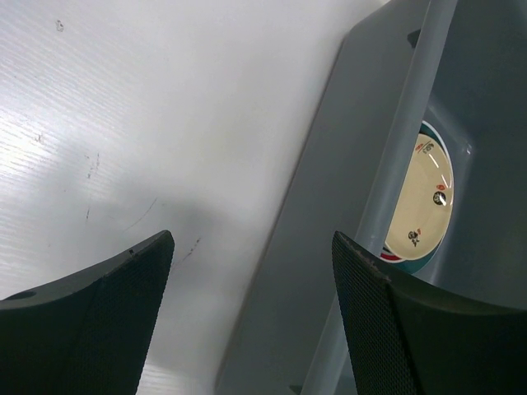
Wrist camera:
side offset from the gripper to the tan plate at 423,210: 21.1 centimetres right.
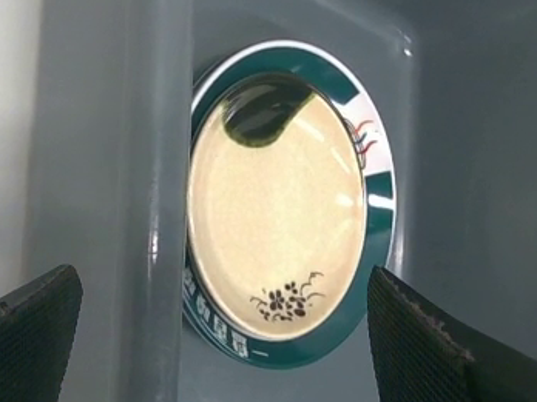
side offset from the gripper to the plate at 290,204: 3.3 centimetres right.
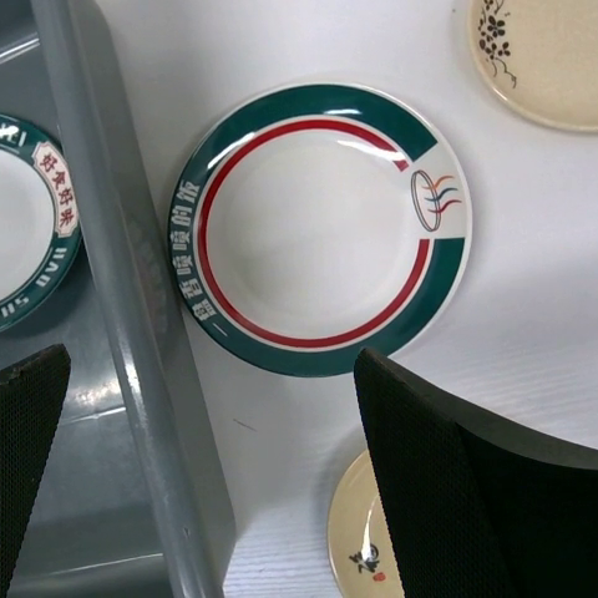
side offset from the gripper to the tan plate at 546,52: 20.7 centimetres right.
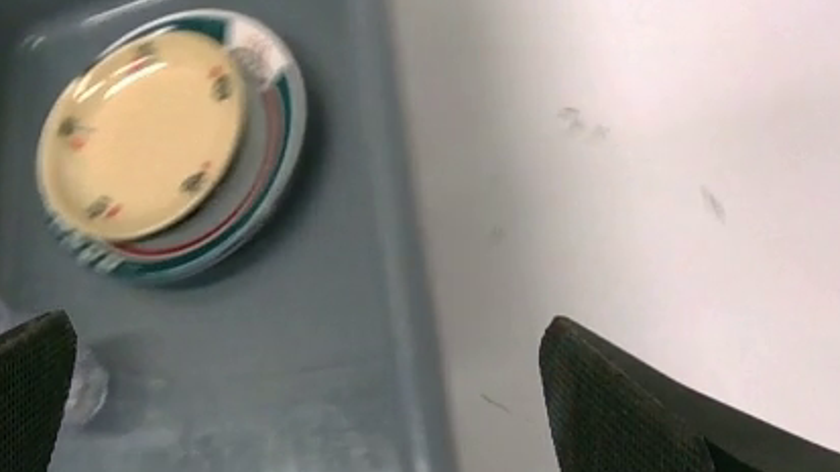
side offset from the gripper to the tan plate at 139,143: 13.0 centimetres left.
